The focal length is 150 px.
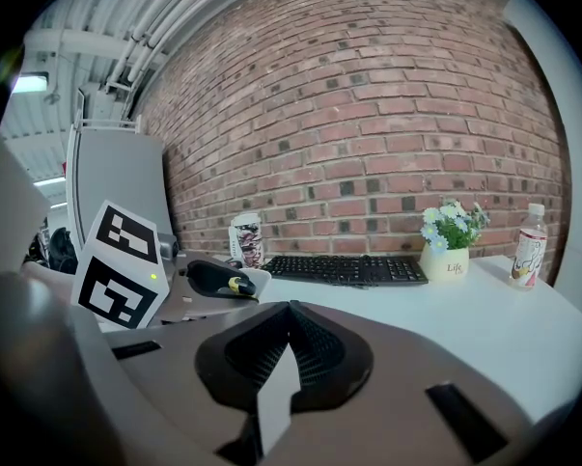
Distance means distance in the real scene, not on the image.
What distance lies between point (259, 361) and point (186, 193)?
885 mm

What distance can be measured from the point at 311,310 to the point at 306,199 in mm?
396

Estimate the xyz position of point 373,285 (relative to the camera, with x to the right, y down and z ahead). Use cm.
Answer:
(17.6, 11.3, 28.2)

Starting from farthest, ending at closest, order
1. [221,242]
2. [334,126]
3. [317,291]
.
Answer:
1. [221,242]
2. [334,126]
3. [317,291]

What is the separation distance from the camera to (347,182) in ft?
1.289

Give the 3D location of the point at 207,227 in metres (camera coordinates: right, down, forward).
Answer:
(-0.417, -0.028, 0.676)

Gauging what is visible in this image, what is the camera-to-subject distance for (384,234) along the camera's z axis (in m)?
0.388

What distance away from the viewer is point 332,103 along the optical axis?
342mm

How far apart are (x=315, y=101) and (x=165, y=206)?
0.904 metres

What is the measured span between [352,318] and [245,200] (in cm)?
54.5

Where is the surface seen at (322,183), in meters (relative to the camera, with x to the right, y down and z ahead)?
(0.096, -0.148, 0.422)

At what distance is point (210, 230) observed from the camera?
671mm

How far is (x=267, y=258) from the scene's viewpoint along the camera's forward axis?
1.875ft

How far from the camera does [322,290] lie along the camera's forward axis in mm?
320

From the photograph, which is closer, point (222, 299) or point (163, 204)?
point (222, 299)

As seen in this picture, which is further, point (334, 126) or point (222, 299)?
point (334, 126)

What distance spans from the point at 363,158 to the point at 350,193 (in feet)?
0.348

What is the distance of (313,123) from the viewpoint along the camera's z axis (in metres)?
0.381

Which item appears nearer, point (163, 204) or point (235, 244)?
point (235, 244)

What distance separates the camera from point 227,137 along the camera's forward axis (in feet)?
1.660

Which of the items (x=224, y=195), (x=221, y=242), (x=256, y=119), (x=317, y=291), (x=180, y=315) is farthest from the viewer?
(x=221, y=242)

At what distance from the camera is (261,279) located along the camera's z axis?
0.261 m

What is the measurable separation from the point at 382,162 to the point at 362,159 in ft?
0.188
